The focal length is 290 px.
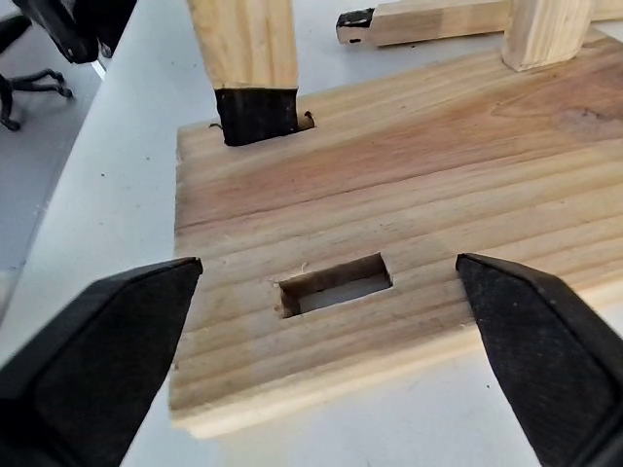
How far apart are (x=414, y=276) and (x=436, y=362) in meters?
0.03

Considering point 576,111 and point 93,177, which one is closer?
point 576,111

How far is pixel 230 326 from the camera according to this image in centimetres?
10.0

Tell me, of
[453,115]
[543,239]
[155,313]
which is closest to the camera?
[155,313]

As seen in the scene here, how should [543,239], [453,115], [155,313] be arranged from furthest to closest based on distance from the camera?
[453,115] → [543,239] → [155,313]

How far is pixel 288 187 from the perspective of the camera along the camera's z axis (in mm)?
135

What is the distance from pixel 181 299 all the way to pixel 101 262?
104 millimetres

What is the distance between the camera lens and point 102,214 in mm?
177

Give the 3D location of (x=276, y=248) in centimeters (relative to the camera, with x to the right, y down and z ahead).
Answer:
(-1.6, 0.0, 11.6)

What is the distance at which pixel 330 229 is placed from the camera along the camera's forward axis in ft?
0.39

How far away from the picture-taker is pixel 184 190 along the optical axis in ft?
0.48

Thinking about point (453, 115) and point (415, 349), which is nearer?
point (415, 349)

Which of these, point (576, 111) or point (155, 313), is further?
point (576, 111)

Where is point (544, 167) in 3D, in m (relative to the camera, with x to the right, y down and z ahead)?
(0.094, -0.034, 0.123)

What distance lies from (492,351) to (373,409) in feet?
0.15

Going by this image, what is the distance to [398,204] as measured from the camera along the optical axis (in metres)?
0.12

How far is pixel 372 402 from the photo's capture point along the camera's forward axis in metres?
0.10

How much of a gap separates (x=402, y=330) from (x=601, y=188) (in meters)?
0.10

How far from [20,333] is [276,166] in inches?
5.75

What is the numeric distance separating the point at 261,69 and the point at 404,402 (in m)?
0.16

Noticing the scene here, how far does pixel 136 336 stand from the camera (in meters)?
0.07

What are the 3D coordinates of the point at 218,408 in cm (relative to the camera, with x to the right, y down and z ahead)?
(-3.0, 4.7, 8.8)

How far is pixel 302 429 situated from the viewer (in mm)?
100
